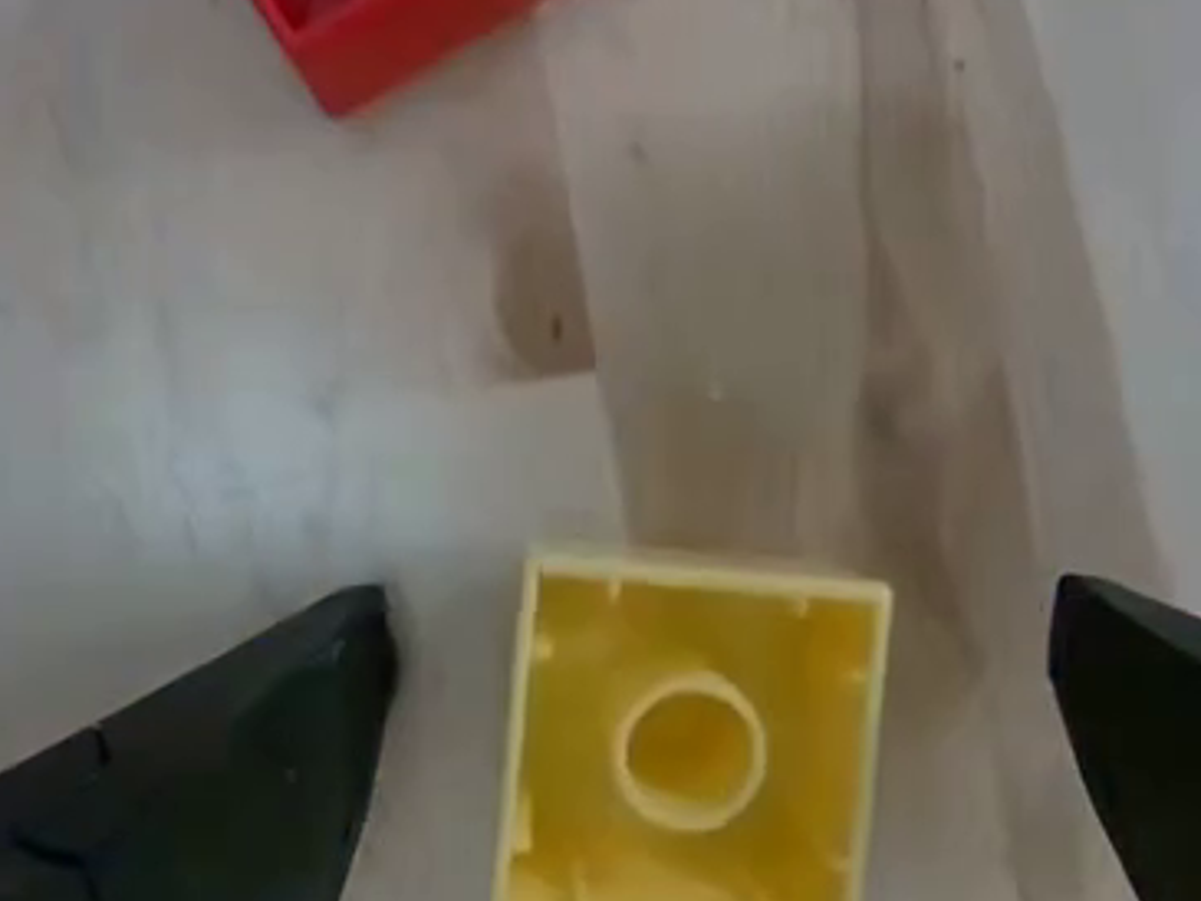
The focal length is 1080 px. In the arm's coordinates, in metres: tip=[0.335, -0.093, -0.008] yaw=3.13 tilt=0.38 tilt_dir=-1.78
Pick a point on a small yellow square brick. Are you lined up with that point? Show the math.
Small yellow square brick: pixel (689, 754)
Where the gripper would land: (744, 643)
Offset right in the image ≈ -0.007 m
Offset up in the image ≈ -0.008 m
Image right, in the arm's axes = (cos(yaw), sin(yaw)) = (cos(3.13), sin(3.13)) = (-1.000, 0.012)
Image up, in the arm's axes = (-sin(yaw), cos(yaw)) = (-0.012, -1.000)
Move = offset right * image right + offset up * image up = -0.007 * (-1.000, 0.012) + (-0.008) * (-0.012, -1.000) = (0.007, 0.008) m
Goal = tip + move = (0.335, -0.093) + (0.007, 0.008) = (0.342, -0.085) m
Length of the move = sqrt(0.007^2 + 0.008^2) = 0.011 m
Lined up (within 0.02 m)? 0.011 < 0.02, so yes
